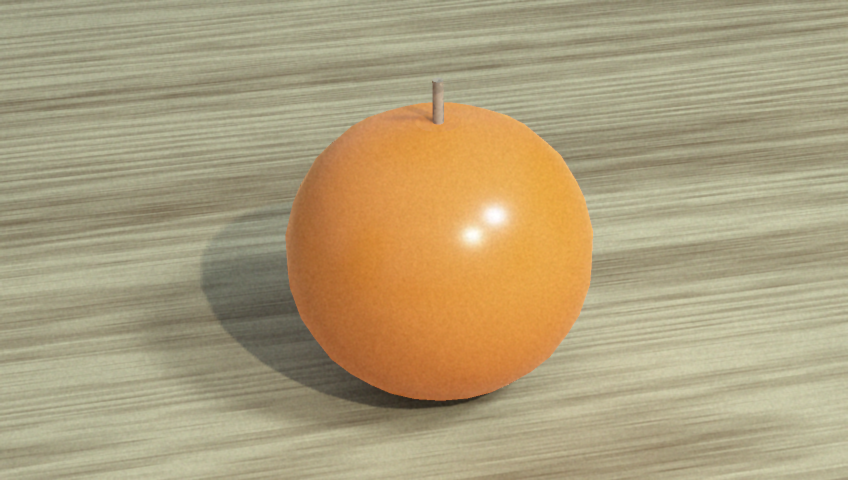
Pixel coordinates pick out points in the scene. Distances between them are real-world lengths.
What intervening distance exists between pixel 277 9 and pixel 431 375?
0.271 meters

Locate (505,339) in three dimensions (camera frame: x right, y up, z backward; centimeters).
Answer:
(1.8, -2.1, -37.2)

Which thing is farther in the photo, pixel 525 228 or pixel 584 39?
pixel 584 39

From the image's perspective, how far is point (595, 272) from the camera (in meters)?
0.453

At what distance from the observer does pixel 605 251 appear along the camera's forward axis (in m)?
0.463

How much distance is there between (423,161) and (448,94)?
0.602 ft

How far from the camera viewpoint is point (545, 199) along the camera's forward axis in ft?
1.228

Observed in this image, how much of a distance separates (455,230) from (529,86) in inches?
7.88

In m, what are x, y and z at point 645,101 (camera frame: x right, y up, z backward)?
(0.070, 0.044, -0.545)

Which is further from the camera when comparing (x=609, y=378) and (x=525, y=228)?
(x=609, y=378)

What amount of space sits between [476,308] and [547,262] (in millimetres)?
19

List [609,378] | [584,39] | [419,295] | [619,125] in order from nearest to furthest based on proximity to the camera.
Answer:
[419,295] < [609,378] < [619,125] < [584,39]

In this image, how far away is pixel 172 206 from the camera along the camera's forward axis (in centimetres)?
48.8

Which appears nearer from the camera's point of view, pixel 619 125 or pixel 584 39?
pixel 619 125

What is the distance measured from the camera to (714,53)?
1.896 feet

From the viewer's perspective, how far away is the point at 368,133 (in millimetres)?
383

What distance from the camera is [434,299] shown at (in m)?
0.365

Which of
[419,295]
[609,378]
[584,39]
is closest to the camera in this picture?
[419,295]

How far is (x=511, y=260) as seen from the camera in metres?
0.367

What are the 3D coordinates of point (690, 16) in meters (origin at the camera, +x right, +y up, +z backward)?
(0.094, 0.079, -0.607)

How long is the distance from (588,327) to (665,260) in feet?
0.132

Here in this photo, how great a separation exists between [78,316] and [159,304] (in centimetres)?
2.1

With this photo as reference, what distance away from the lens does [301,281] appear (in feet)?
1.254
